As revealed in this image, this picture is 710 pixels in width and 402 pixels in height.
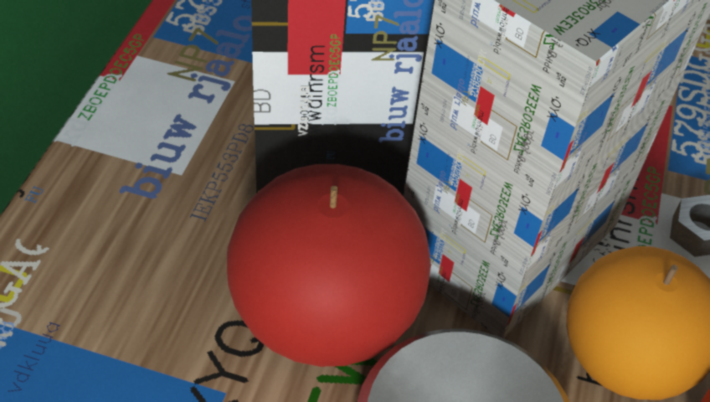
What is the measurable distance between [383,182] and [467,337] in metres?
0.07

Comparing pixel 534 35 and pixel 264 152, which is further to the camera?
pixel 264 152

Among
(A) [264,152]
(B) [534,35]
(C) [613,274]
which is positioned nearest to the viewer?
(B) [534,35]

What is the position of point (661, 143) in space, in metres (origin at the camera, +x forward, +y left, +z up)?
(0.508, -0.162, 0.030)

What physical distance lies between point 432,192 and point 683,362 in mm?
119

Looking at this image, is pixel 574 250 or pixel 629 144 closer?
pixel 629 144

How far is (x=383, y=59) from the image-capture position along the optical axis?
1.276ft

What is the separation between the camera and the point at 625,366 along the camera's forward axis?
0.38 m

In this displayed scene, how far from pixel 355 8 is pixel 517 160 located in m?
0.09

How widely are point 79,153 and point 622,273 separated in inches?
10.50

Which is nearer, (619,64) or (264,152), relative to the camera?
(619,64)

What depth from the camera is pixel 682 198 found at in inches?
19.06

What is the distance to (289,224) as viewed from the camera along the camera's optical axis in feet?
1.19

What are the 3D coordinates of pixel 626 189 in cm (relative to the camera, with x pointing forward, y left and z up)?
(43.9, -12.4, 0.5)

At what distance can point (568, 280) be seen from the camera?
0.45 m

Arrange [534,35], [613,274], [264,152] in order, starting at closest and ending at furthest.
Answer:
[534,35], [613,274], [264,152]

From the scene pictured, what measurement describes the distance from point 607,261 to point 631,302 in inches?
0.98

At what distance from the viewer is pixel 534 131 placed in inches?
13.12

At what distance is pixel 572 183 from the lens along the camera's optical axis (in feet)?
1.18

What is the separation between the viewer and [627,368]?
14.79 inches

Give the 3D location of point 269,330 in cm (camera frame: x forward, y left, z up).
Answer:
(37.0, 3.3, -5.0)

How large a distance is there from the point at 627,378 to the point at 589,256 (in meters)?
0.09

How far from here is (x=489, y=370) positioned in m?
0.37
